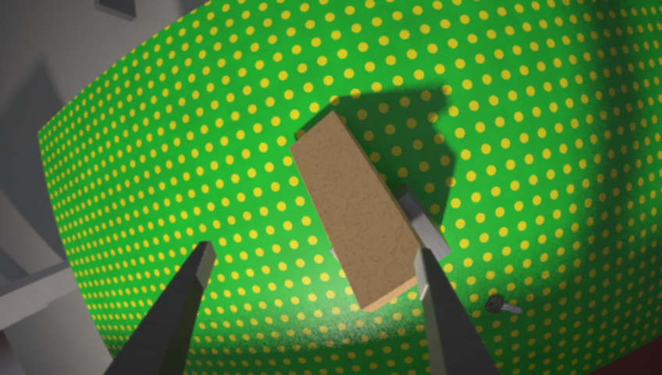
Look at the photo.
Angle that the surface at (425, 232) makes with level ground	0°
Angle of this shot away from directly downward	14°
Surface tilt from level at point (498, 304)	1°
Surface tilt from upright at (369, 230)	51°
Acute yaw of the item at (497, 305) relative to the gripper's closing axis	17°
